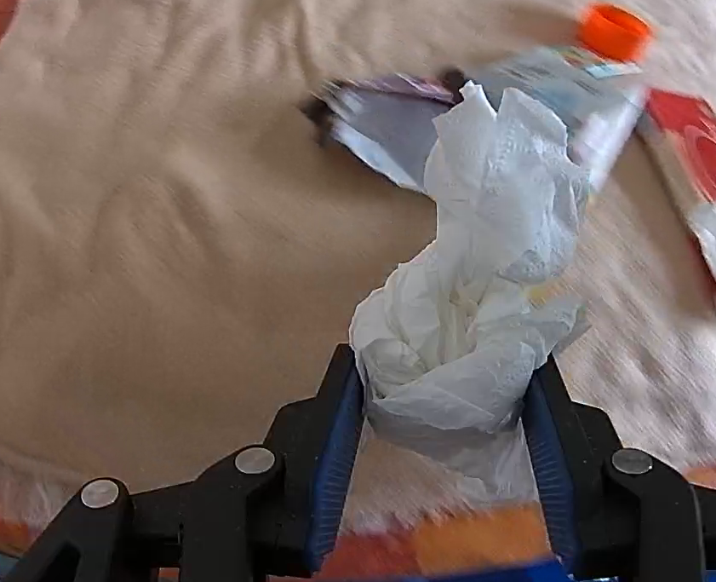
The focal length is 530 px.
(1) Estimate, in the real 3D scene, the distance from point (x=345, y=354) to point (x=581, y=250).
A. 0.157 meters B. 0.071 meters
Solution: A
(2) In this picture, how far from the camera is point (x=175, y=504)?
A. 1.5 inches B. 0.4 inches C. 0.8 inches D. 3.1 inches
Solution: D
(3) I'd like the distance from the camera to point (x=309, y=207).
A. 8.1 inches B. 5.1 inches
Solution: A
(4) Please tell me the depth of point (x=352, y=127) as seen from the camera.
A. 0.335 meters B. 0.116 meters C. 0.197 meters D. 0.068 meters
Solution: C
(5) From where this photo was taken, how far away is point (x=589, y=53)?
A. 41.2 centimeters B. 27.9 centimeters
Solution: B
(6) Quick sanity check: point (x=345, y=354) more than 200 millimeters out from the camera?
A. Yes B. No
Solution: B
